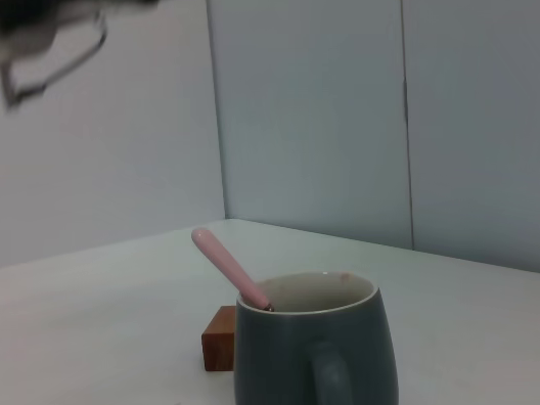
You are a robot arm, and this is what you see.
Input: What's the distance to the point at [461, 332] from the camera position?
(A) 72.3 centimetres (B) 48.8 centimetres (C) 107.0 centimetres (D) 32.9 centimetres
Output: B
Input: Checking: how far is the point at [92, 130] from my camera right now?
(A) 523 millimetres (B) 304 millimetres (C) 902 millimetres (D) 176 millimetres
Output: C
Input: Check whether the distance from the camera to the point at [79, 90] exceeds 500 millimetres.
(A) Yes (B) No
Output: A
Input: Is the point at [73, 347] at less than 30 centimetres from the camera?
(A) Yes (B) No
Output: B
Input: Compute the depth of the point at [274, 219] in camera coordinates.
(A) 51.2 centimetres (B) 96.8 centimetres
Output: B
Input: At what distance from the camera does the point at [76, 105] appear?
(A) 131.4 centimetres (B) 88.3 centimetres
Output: B
